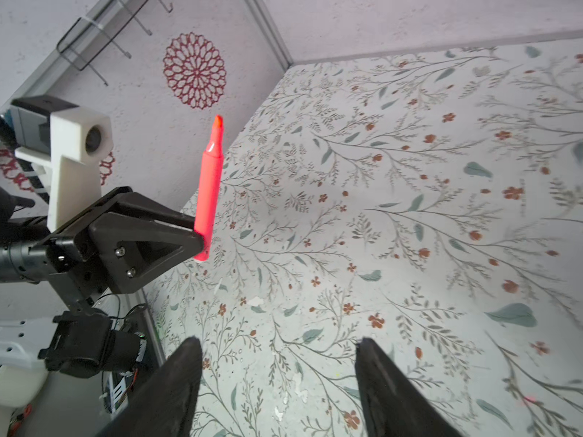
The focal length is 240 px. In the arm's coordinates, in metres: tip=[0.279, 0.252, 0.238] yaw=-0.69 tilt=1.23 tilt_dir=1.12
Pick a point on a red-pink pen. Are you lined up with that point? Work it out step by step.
Red-pink pen: pixel (212, 158)
Where the gripper would land, going straight down: (402, 396)
Offset right in the picture ≈ -0.040 m
Offset up in the picture ≈ 0.115 m
Picture right, in the arm's axes = (cos(yaw), sin(yaw)) = (cos(-0.69), sin(-0.69)) = (0.771, -0.637)
Picture up, in the arm's axes = (-sin(yaw), cos(yaw)) = (0.637, 0.771)
Move = offset right × picture right + offset up × picture up = -0.040 × (0.771, -0.637) + 0.115 × (0.637, 0.771) = (0.042, 0.114) m
Target = tip + move = (0.279, 0.252) + (0.042, 0.114) = (0.321, 0.366) m
Distance to move = √(0.042² + 0.114²) = 0.121 m
Lined up (within 0.02 m)? 0.121 ≥ 0.02, so no
